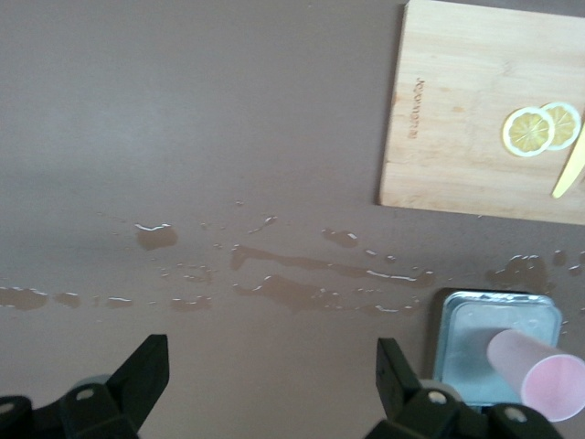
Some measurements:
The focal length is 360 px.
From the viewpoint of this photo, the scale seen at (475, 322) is 0.445 m away.
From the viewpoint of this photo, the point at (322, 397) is 0.504 m away.
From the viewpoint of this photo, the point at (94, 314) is 0.477 m away.
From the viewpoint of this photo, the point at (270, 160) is 0.446 m away.
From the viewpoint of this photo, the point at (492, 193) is 0.444 m away.
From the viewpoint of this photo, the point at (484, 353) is 0.453 m away.
